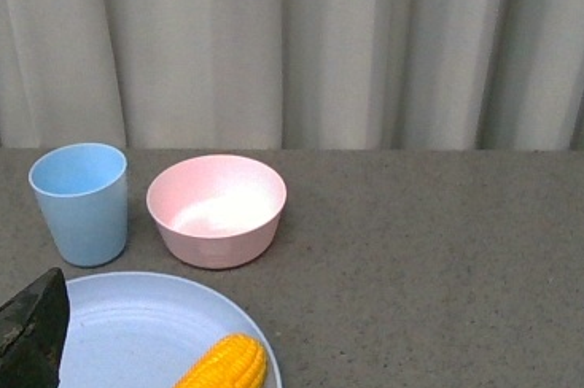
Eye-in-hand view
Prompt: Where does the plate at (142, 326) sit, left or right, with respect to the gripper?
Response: left

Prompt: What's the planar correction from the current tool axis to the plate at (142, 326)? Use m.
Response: left by 0.100 / down by 0.285

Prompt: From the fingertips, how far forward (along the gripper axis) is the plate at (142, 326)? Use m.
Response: 0.263

